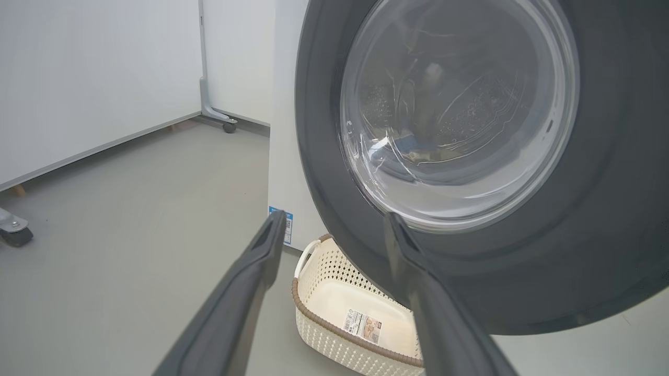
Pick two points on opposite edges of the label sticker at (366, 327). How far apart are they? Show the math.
Real size ≈ 7.8 cm
Edges: (345, 318), (379, 333)
Size in the image = √((379 − 345)² + (333 − 318)²) = 37 px
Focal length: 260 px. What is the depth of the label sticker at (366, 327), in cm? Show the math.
Distance = focal length × real size ÷ size in the image = 260 × 7.8 ÷ 37 = 54.8 cm
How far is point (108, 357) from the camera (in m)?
0.44
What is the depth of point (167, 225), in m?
0.72
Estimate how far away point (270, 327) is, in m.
0.53
